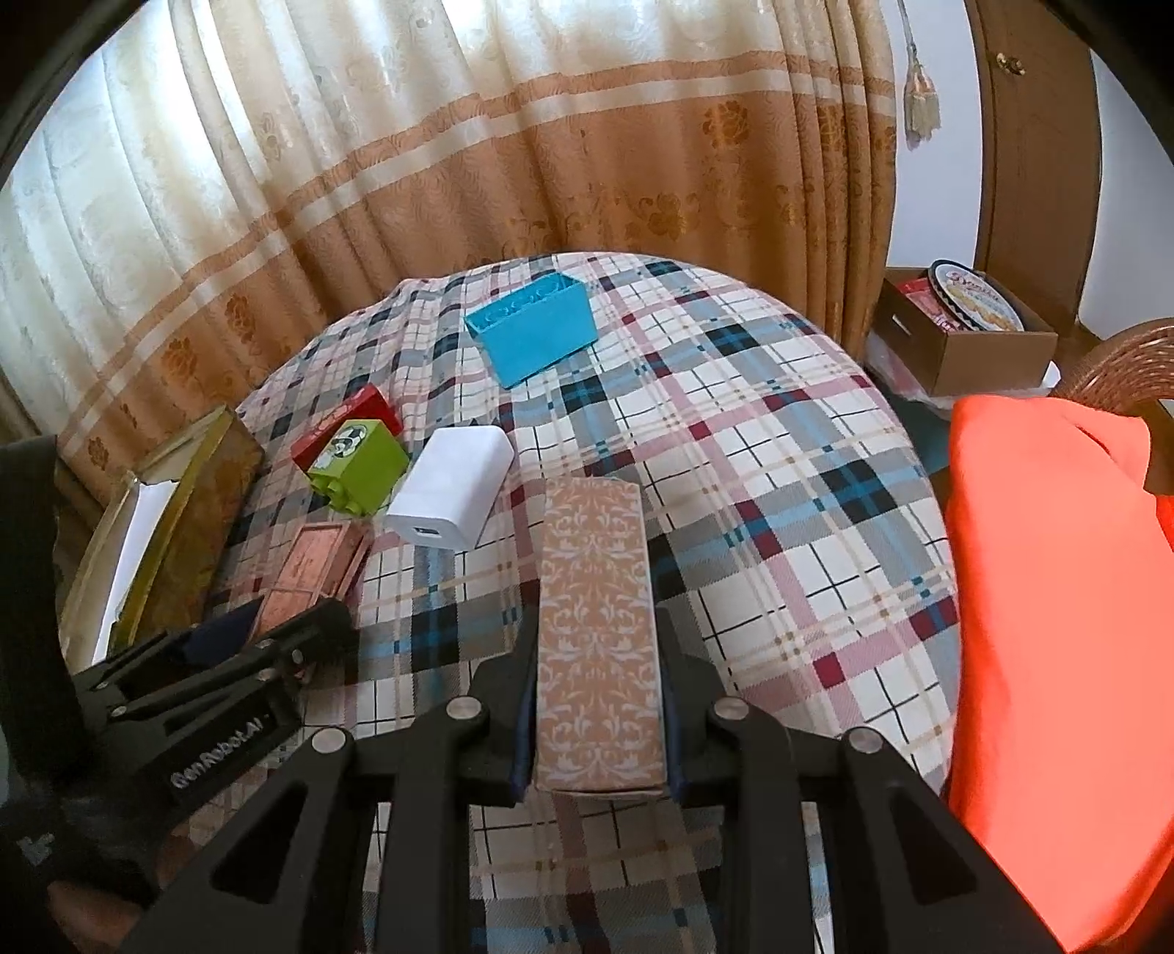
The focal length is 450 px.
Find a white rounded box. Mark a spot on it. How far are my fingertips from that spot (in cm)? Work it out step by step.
Where the fingertips would meet: pixel (595, 630), depth ≈ 12.9 cm
White rounded box: pixel (442, 505), depth ≈ 16.8 cm
Forward = object depth - fingertip depth = 16.8 - 12.9 = 3.9 cm
Right of the fingertips ≈ -5.9 cm
Down from the fingertips ≈ -3.7 cm
Distance = sqrt(forward^2 + right^2 + down^2) = sqrt(3.9^2 + (-5.9)^2 + (-3.7)^2) = 8.0 cm
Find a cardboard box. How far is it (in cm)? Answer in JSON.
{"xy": [960, 362], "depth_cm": 55.8}
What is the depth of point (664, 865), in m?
0.086
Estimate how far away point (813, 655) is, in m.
0.111
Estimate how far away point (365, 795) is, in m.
0.060
